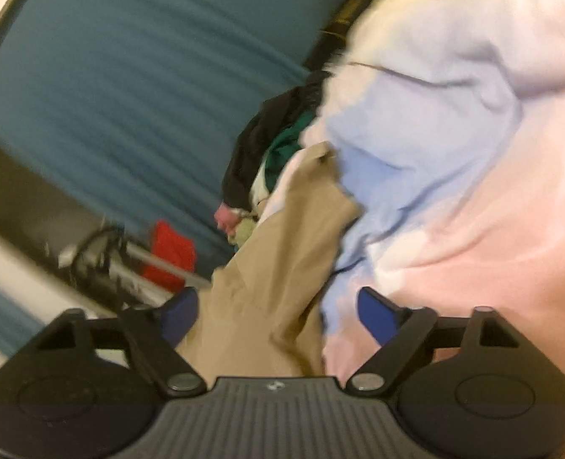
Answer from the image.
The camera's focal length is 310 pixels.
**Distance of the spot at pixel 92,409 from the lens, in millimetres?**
44 mm

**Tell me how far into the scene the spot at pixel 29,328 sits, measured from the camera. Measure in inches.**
54.4 in

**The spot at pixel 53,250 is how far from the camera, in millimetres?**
1559 mm

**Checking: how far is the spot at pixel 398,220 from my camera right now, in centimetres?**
18.1 cm

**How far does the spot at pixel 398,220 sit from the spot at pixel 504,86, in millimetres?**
105 mm

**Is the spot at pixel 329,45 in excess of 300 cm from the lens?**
nope

